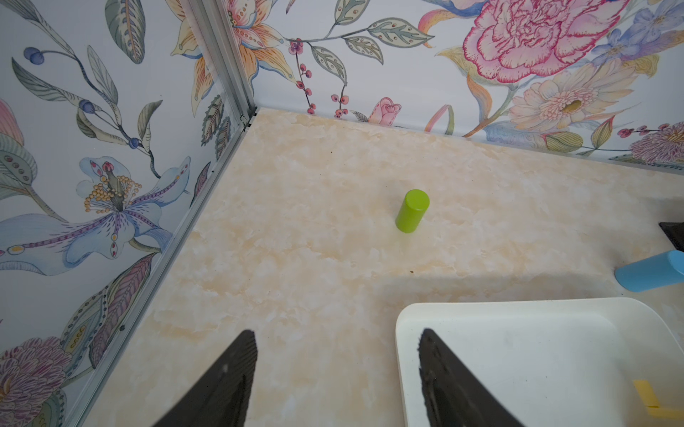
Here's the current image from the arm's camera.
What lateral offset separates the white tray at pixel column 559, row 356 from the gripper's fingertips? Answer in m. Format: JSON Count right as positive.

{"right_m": 0.237}

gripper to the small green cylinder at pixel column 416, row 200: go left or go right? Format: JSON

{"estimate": "right"}

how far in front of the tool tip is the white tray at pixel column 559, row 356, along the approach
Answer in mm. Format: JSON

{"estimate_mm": 99}

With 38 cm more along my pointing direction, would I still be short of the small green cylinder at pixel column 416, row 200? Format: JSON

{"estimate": false}

